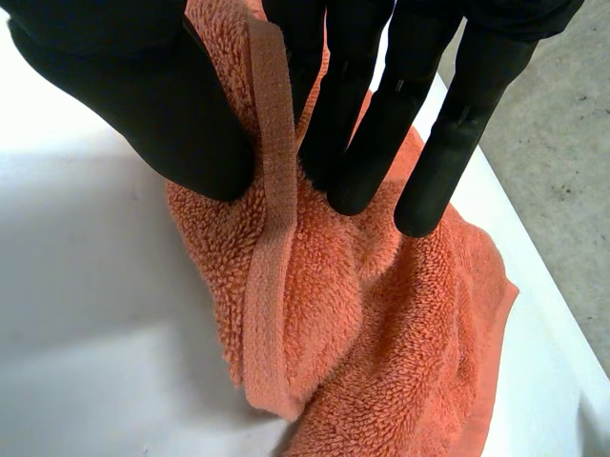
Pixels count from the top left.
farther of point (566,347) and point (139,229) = point (566,347)
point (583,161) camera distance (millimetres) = 551
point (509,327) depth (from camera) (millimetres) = 357
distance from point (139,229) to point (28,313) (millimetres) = 46
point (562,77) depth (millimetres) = 556
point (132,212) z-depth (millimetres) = 148
